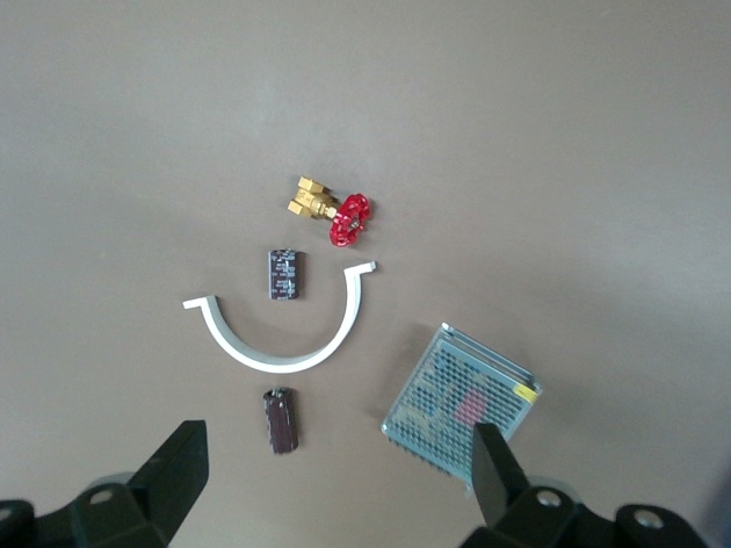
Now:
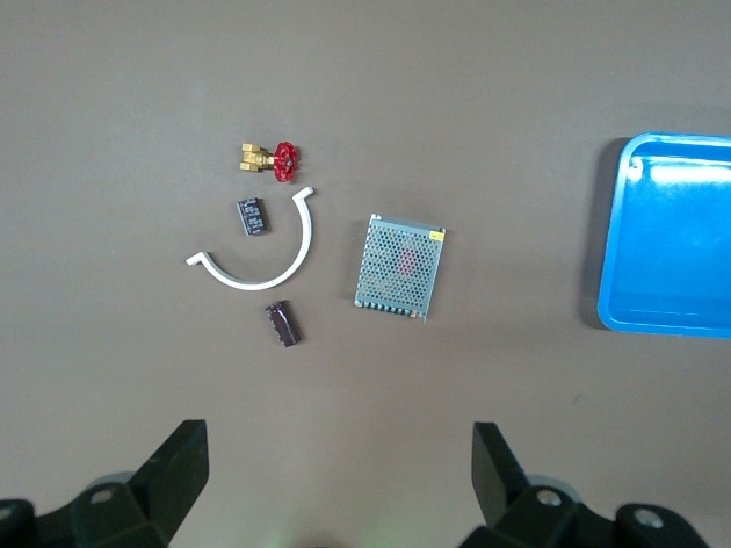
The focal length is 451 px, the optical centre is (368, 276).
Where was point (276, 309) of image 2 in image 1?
[278, 399]
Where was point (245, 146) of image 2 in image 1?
[303, 182]
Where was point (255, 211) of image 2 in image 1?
[290, 272]
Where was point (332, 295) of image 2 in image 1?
[355, 405]
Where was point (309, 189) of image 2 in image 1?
[370, 266]
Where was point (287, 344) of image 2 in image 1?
[276, 450]
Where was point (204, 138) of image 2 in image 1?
[256, 151]
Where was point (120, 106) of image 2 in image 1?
[163, 76]
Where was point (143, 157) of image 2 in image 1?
[172, 150]
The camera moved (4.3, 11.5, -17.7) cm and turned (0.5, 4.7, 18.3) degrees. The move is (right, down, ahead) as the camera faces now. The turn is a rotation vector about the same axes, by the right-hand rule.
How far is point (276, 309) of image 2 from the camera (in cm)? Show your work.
Match in image 1: (278, 399)
Lens distortion: small
Corrected for the turn = (278, 399) rotated by (-0.5, -4.7, -18.3) degrees = (284, 434)
Disparity in y = 434 − 309 = 125 px
Pixels from centre = 434 − 276 = 158 px
Depth = (focal length × move down − pixels from centre × move ahead) ÷ disparity = (451 × 11.5 − 158 × (-17.7)) ÷ 125 = (5186.5 − (-2796.6)) ÷ 125 = 7983.1 ÷ 125 = 63.9 cm
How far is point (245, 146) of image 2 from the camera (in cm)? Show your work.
Match in image 1: (303, 182)
Lens distortion: small
Corrected for the turn = (303, 182) rotated by (-0.5, -4.7, -18.3) degrees = (239, 216)
Disparity in y = 216 − 146 = 70 px
Pixels from centre = 216 − 276 = -60 px
Depth = (focal length × move down − pixels from centre × move ahead) ÷ disparity = (451 × 11.5 − (-60) × (-17.7)) ÷ 70 = (5186.5 − 1062) ÷ 70 = 4124.5 ÷ 70 = 58.9 cm
